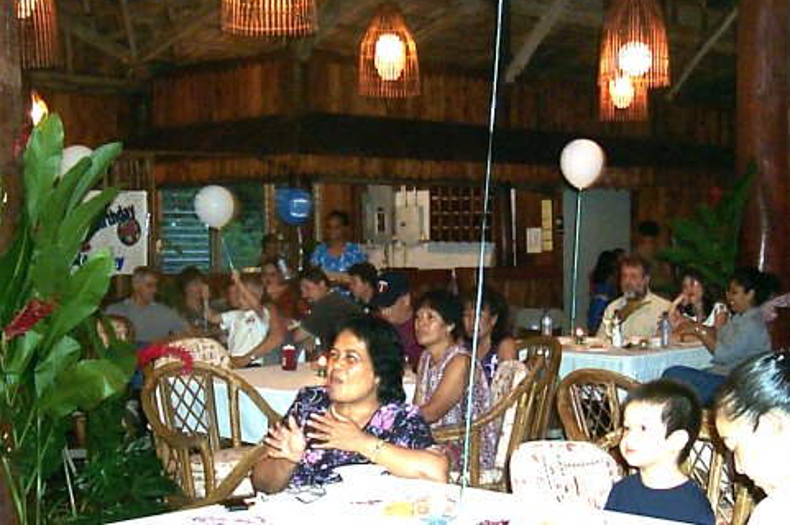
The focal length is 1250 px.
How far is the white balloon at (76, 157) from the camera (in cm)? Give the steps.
Edge pixels: (59, 174), (91, 149)
Physical size ≈ 25.2 cm
Apparent size = √((91 − 59)² + (174 − 149)²) = 41 px
Depth = focal length × physical size ÷ apparent size = 1250 × 25.2 ÷ 41 = 768.3 cm
